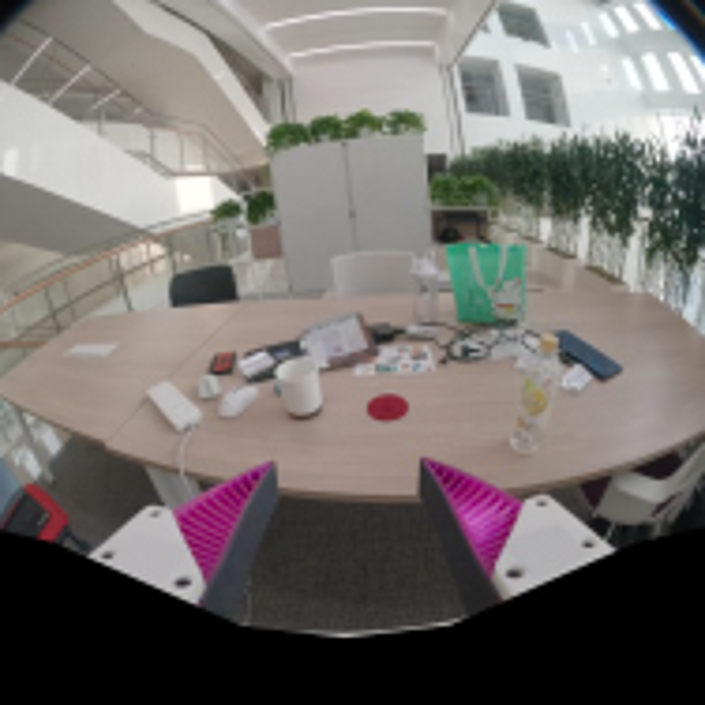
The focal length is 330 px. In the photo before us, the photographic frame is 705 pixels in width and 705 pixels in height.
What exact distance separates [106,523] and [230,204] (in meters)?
3.305

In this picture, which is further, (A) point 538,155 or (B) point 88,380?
(A) point 538,155

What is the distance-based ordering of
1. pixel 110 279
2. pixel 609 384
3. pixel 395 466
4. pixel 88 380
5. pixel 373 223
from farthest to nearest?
pixel 110 279 → pixel 373 223 → pixel 88 380 → pixel 609 384 → pixel 395 466

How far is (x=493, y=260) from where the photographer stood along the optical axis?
91.7 centimetres

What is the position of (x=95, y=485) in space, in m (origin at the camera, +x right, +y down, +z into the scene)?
(-1.545, 0.832, 1.382)

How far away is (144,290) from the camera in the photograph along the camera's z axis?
12.766ft

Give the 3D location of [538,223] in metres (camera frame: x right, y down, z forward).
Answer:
(2.686, -1.827, 3.901)

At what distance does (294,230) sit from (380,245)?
2.986ft

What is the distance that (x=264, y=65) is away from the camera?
17.726 feet

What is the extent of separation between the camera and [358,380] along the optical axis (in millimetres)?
812

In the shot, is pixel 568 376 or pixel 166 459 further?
pixel 568 376

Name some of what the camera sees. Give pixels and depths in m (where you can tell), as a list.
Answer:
- red coaster (391, 406): 0.703 m
- long oval wooden table (151, 418): 0.719 m
- white cup (301, 388): 0.648 m
- green jug (481, 283): 0.960 m
- glass (534, 399)

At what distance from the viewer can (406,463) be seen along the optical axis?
1.831 feet

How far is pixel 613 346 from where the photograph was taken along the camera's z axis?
781mm

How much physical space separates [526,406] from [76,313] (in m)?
4.514

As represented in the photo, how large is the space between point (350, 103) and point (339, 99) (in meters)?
0.332

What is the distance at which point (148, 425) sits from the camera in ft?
2.270

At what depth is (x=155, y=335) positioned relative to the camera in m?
1.239
